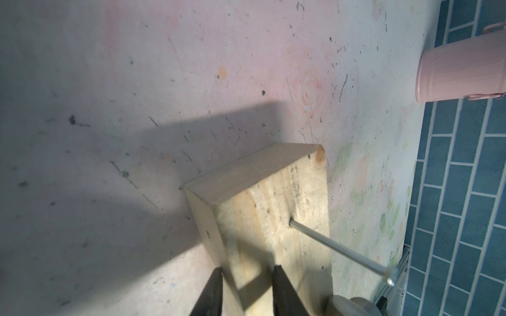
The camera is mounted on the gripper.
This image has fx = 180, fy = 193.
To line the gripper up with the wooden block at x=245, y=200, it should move 0 cm to the left and 4 cm up.
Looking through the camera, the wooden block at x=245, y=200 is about 8 cm away.
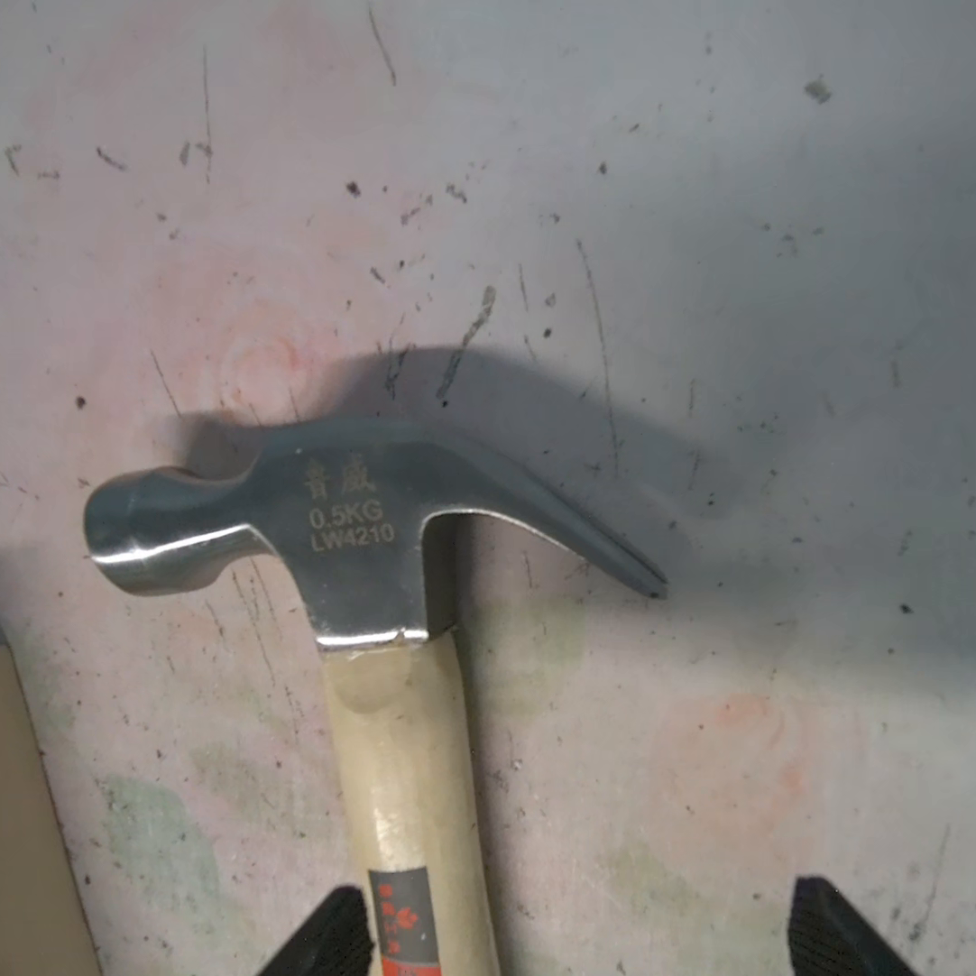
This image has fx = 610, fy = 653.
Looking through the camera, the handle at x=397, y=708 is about 14 cm away.
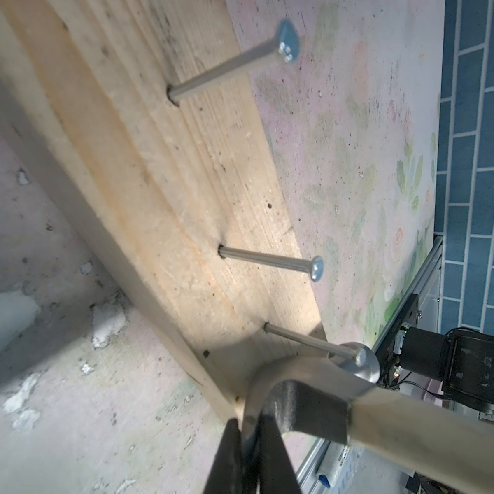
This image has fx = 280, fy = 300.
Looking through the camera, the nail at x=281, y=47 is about 6 cm away.
